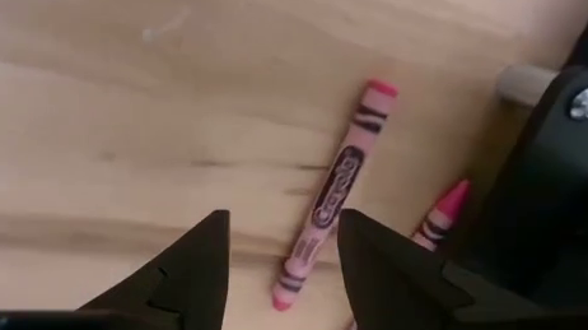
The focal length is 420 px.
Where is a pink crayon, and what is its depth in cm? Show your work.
Pixel: (335, 191)
Endpoints: (280, 310), (385, 83)
Size in pixels = √((385 - 280)² + (310 - 83)²) = 250 px
True size ≈ 8.5 cm
Depth = focal length · true size / size in pixels = 420 · 8.5 / 250 = 14.3 cm
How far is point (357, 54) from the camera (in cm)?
11.6
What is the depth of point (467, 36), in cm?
12.0
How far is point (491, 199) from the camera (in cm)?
13.1
